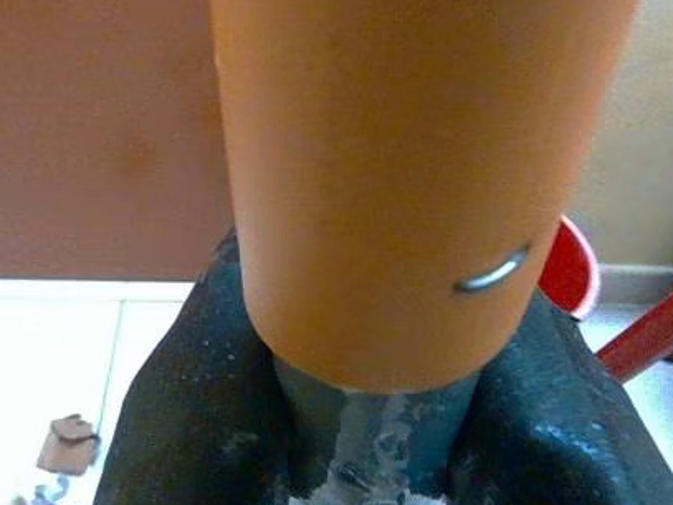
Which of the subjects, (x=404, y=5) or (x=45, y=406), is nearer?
(x=404, y=5)

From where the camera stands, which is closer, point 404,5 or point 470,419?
point 404,5

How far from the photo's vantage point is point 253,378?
64 mm

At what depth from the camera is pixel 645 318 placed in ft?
1.005

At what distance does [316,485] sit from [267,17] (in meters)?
0.050

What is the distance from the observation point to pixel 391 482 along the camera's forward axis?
72mm

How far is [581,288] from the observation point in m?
0.731

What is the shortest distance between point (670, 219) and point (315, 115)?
3.635ft

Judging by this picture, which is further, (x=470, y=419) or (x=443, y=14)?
(x=470, y=419)

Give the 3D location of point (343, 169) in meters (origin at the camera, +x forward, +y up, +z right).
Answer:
(0.054, 0.007, 0.000)

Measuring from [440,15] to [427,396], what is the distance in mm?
34

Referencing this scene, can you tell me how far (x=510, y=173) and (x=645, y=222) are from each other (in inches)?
42.96

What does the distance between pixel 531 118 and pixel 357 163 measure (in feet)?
0.045

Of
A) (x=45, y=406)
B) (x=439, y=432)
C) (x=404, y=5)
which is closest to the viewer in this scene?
(x=404, y=5)

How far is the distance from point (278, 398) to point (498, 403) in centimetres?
2.1

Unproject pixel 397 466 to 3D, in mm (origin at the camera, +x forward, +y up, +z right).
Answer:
(70, -22, 6)

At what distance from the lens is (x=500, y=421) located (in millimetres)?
64

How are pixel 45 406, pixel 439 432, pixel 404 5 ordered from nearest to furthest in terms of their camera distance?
pixel 404 5 → pixel 439 432 → pixel 45 406

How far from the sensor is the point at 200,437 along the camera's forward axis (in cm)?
5.9

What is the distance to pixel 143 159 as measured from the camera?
0.827m

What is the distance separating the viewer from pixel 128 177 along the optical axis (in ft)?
2.766

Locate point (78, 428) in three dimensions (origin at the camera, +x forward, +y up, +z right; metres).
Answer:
(0.817, -0.214, -0.316)

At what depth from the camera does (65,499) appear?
2.512ft
